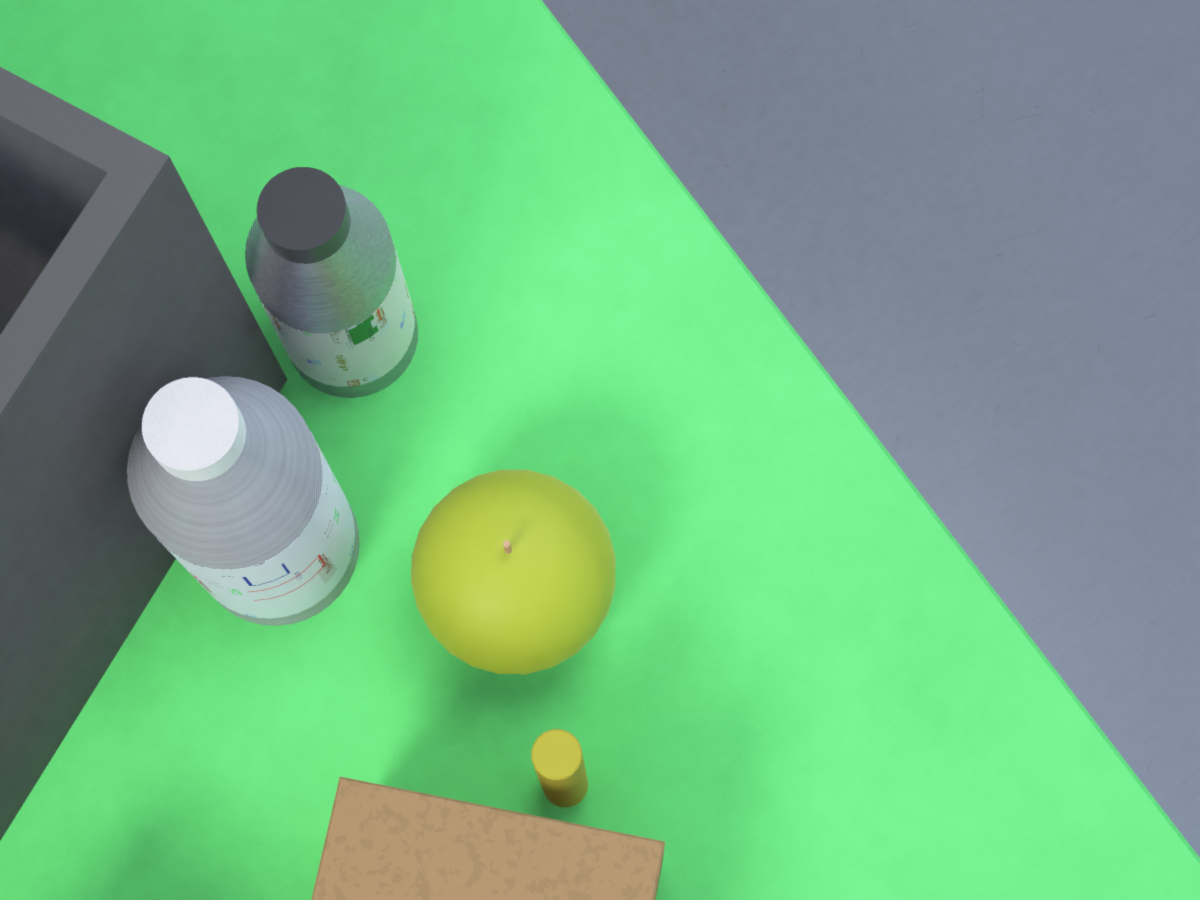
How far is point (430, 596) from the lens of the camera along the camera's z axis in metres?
0.764

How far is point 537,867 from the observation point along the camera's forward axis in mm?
713

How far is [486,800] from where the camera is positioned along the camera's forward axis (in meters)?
0.799

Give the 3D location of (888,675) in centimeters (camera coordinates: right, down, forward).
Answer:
(10.8, 8.5, 80.9)

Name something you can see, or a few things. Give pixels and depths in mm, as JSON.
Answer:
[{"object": "bottle", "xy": [243, 498], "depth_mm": 690}]

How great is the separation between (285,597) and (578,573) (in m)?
0.108

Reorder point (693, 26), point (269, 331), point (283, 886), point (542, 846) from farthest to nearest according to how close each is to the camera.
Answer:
point (693, 26) → point (269, 331) → point (283, 886) → point (542, 846)

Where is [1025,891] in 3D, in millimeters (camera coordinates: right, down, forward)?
(156, 161, 786)

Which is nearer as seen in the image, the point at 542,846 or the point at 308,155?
the point at 542,846

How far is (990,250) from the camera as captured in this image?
5.594ft

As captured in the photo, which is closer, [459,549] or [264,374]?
[459,549]

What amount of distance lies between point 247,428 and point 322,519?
0.065m

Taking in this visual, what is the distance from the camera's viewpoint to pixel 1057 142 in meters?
1.729

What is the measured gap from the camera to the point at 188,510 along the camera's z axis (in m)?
0.690

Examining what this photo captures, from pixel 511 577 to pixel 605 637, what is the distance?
0.076 metres

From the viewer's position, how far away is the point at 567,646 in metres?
0.768

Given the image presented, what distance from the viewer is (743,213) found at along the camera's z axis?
1717 mm

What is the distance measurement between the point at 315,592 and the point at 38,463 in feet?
0.521
